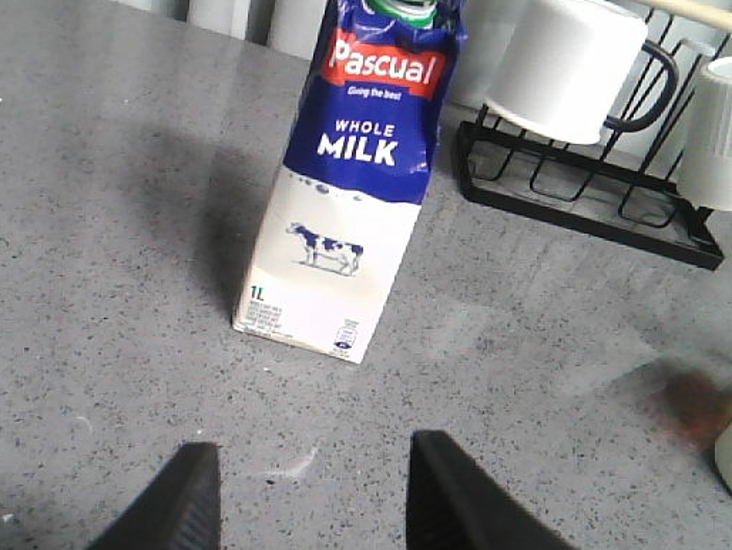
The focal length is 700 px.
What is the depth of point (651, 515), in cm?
35.8
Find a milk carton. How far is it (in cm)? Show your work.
Position in the image: (353, 175)
Edges: (289, 143), (426, 185)
Size in the image = sqrt((426 - 289)^2 + (185 - 143)^2) = 143 px
Real size: about 6.4 cm
Distance from the camera = focal length * real size / size in the image = 700 * 6.4 / 143 = 31.3 cm
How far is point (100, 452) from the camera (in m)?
0.30
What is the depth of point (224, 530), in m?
0.29
